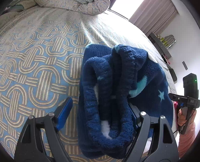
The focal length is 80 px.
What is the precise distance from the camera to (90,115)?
0.253ft

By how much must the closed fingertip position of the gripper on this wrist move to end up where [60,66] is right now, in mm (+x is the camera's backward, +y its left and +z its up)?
(-15, 75, 64)

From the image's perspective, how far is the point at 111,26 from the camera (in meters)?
0.396

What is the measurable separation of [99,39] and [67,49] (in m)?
0.138

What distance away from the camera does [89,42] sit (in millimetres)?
224

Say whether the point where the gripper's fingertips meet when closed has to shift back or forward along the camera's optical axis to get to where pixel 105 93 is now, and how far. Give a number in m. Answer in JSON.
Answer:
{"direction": "back", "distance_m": 0.045}

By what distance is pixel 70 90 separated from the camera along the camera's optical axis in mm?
133

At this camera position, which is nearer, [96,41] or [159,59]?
[96,41]

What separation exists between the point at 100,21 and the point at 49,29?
324 mm

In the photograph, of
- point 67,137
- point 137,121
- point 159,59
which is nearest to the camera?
point 137,121

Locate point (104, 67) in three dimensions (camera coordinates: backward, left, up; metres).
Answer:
(-0.086, -0.008, 0.014)

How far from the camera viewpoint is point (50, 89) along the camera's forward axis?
11.8 cm

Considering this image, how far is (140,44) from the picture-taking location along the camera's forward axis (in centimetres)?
44.9

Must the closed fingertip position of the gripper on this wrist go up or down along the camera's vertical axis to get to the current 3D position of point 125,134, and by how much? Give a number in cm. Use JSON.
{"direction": "down", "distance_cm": 2.0}

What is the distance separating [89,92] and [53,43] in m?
0.173

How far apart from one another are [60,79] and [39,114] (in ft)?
0.253

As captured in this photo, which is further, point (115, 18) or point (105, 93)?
point (115, 18)

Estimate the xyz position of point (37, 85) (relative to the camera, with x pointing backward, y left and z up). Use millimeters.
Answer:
(-109, 107, -10)

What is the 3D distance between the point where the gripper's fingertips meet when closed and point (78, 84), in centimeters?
4.6

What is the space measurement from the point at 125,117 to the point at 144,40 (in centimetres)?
85.0

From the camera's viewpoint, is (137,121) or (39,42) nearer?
(137,121)

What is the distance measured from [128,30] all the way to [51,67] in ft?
2.175

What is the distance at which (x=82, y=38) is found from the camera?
0.222 m

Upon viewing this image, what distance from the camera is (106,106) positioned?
0.282 ft

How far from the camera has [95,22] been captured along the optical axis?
13.31 inches

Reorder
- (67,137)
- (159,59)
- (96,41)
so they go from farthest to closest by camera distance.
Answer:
(159,59) > (96,41) > (67,137)

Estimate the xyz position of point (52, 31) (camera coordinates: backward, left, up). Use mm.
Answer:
(-189, 151, 165)
